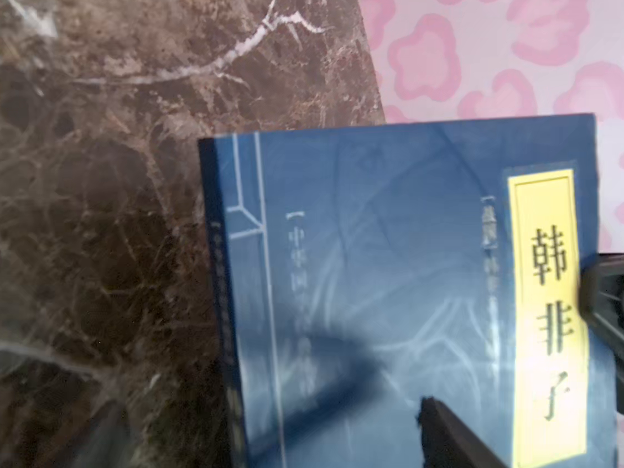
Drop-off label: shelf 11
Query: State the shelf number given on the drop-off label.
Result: Shelf 11
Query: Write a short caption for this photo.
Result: Blue Chinese book on a marbled surface
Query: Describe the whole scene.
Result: A blue book with a yellow title panel bearing Chinese characters lies on a dark brown marbled surface with pale veins. A pink patterned material fills the upper right corner, and dark gripper parts show at the right and bottom edges.
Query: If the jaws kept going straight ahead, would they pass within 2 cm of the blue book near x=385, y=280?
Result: No.
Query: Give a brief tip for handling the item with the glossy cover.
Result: Grip it gently to avoid creasing the cover.
